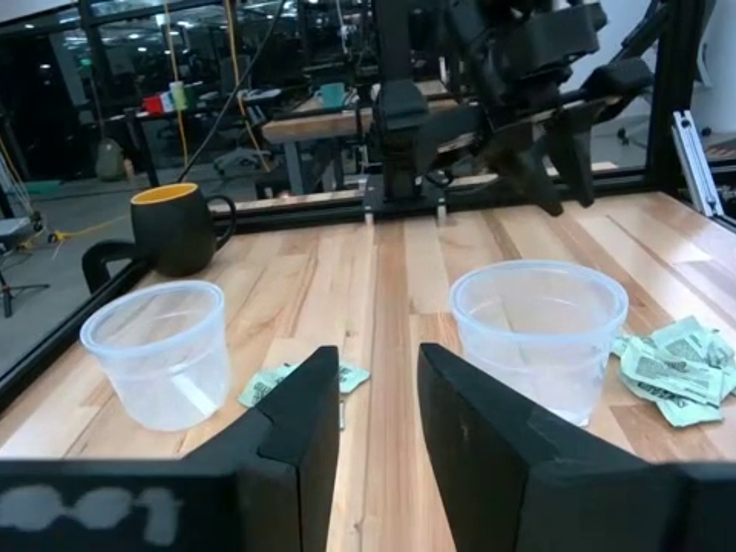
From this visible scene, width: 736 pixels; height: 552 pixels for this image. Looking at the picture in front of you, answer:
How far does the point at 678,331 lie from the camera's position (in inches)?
15.24

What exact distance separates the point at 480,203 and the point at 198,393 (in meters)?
0.529

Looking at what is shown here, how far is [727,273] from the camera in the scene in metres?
0.492

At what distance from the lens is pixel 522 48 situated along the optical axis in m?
0.357

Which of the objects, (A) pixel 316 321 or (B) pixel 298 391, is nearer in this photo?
(B) pixel 298 391

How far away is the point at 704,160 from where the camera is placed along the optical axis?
640mm

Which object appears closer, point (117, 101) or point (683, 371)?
point (683, 371)

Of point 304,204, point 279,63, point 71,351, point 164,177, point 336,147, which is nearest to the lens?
point 71,351

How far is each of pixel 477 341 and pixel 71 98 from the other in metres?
5.446

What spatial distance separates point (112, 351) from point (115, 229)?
157.76 inches

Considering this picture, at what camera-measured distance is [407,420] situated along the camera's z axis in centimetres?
35.6

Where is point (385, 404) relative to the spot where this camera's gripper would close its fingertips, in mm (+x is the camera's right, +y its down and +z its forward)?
(9, 76, 264)

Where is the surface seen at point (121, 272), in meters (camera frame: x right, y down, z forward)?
(-0.331, -0.005, 0.645)

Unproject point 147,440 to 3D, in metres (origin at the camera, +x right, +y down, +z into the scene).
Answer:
(-0.165, 0.123, 0.359)

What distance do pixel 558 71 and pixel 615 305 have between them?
188mm

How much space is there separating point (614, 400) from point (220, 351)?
285 millimetres

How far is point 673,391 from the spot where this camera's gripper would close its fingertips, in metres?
0.310

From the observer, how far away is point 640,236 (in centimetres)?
59.4

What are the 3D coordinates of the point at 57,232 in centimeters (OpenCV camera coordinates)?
(-262.4, -37.1, 401.6)

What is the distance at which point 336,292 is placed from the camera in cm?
55.5

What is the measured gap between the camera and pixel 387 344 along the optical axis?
44.9 centimetres

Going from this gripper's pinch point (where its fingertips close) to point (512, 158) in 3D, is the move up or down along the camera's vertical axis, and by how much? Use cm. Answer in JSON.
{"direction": "up", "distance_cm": 11.2}

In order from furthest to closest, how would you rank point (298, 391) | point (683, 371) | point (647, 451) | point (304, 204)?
point (304, 204) → point (683, 371) → point (647, 451) → point (298, 391)

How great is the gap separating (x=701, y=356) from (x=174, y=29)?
4.919m

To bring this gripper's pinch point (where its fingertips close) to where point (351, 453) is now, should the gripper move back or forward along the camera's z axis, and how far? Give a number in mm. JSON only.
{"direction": "forward", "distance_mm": 221}

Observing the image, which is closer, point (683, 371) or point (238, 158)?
point (683, 371)

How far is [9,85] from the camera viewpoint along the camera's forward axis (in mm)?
4479
